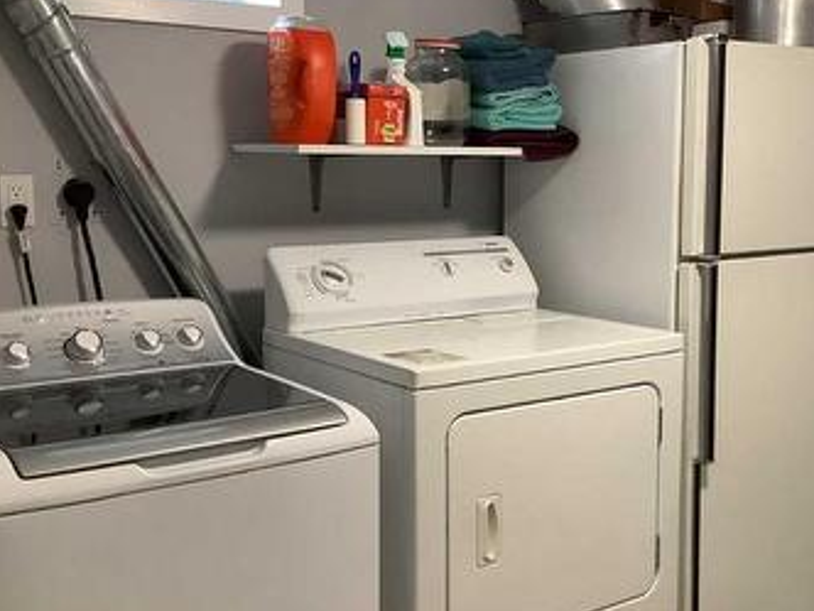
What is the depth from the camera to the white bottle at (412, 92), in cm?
242.0
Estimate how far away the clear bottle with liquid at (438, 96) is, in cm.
258.0
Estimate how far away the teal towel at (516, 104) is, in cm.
257.2
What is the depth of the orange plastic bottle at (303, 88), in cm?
226.8
